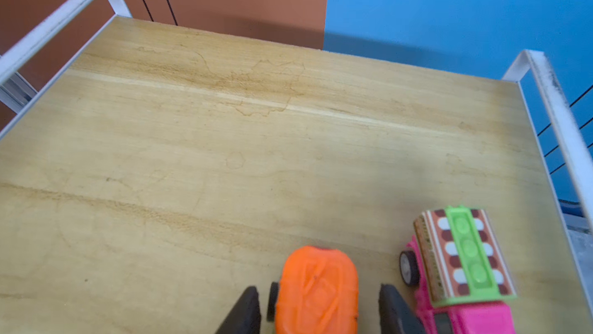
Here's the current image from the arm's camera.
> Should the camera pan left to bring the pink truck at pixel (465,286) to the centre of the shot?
No.
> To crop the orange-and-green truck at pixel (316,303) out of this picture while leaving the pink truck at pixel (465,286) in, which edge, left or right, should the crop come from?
Left.
